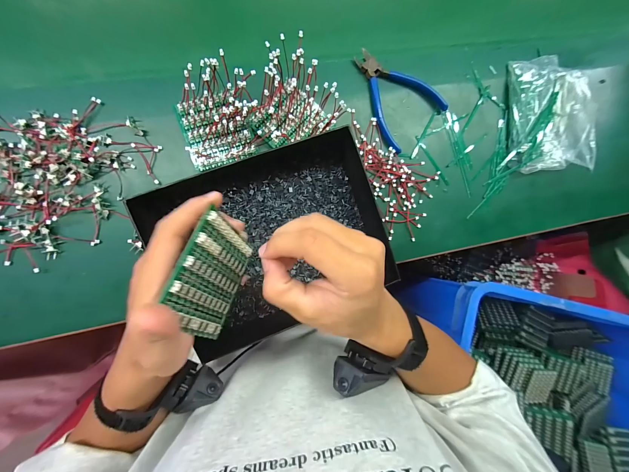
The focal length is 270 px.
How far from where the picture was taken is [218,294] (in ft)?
0.724

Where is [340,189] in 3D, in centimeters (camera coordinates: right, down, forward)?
(3.2, -5.9, 33.2)

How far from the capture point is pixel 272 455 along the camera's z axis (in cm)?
19.5

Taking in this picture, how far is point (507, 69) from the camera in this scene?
41.6 cm

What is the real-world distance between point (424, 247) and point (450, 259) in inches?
14.93

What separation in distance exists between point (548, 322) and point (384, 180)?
64.8 centimetres

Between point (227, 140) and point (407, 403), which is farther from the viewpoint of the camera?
point (227, 140)

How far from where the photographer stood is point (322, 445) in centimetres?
20.1

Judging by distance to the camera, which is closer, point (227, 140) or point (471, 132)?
point (227, 140)

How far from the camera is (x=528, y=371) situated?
1.892 feet

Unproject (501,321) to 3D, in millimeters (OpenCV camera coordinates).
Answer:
(471, 216, 668)

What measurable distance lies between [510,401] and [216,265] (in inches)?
12.86

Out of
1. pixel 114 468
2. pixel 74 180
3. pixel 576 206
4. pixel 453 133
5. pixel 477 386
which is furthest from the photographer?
pixel 576 206

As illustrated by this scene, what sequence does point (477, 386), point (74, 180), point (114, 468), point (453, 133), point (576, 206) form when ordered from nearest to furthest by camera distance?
point (114, 468)
point (477, 386)
point (74, 180)
point (453, 133)
point (576, 206)

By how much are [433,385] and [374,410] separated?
92 millimetres

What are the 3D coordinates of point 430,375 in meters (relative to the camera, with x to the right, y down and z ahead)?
(0.129, 0.156, 0.296)

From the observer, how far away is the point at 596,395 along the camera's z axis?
2.134 ft

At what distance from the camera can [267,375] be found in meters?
0.285

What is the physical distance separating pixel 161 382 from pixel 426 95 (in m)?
0.484

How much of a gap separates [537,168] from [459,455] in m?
0.408

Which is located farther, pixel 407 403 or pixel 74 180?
pixel 74 180

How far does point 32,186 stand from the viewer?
31.3 cm

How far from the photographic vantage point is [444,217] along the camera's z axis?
0.404m
